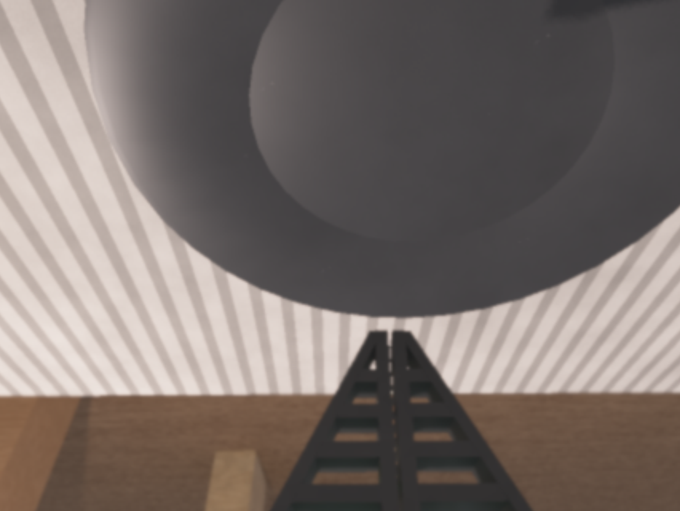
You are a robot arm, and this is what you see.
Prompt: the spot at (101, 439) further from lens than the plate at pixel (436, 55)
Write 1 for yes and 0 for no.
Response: 1

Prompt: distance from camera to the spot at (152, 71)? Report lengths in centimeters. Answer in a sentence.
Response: The z-distance from the camera to the spot at (152, 71) is 16.1 cm.

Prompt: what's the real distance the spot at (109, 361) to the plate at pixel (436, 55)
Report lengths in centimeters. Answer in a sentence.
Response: distance from the spot at (109, 361) to the plate at pixel (436, 55) is roughly 29.1 cm

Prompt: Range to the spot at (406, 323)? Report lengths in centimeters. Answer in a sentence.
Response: The spot at (406, 323) sits 29.8 cm from the camera.

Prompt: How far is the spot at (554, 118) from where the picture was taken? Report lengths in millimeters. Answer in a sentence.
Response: Measured from the camera, the spot at (554, 118) is 182 mm away.

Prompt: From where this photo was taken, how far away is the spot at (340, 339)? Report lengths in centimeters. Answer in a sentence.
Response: Seen from the camera, the spot at (340, 339) lies at a depth of 31.2 cm.

